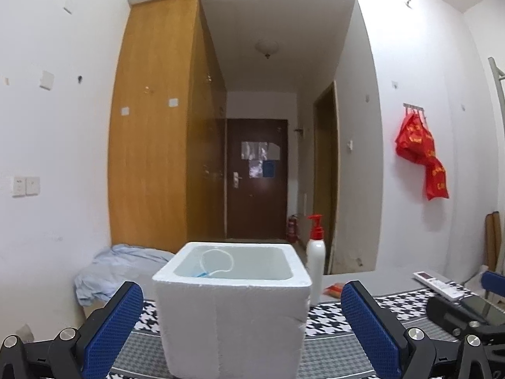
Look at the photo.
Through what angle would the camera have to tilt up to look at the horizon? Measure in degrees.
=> ~2°
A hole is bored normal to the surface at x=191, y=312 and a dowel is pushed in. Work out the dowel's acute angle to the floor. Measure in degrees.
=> ~0°
